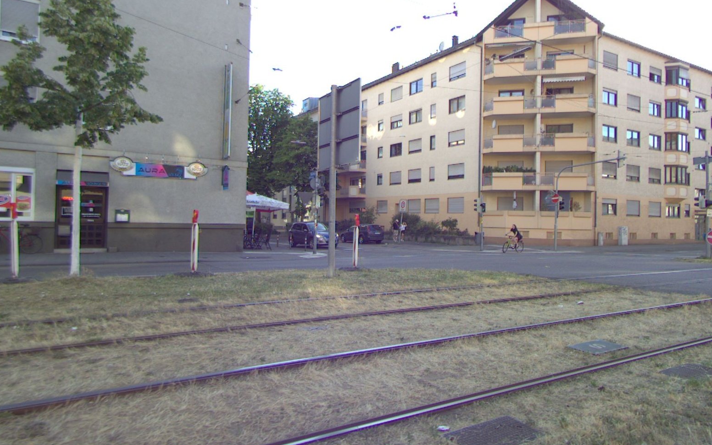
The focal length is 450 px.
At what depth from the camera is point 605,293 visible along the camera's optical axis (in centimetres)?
894

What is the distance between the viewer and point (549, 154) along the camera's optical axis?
3536 centimetres

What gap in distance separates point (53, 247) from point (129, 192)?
3.30 m

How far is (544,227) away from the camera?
1324 inches

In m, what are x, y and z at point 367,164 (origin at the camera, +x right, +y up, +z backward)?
(1.29, 6.12, -49.71)

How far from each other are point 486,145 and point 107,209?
26490 mm

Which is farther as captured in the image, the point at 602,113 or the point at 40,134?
the point at 602,113

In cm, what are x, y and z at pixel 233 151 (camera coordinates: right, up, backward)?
(-552, 310, -2026)

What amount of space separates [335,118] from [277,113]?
157ft

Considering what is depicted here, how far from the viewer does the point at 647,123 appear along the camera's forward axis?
126 ft

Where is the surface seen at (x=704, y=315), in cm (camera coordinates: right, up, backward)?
(535, -137, -704)

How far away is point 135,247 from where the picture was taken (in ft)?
57.9

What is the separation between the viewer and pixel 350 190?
49975 mm

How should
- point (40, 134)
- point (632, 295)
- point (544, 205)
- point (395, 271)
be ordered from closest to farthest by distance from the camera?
point (632, 295) → point (395, 271) → point (40, 134) → point (544, 205)

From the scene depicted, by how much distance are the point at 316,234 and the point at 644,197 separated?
2890 centimetres

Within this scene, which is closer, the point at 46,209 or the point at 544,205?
the point at 46,209

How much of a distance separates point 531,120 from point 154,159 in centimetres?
2784

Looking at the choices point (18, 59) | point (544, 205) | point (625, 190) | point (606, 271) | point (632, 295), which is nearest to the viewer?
point (18, 59)

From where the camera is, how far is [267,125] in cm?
6104

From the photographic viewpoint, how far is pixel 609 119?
3567cm

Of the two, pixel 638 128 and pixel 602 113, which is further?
pixel 638 128

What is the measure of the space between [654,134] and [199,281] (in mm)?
43441

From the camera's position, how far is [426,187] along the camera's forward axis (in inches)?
1633
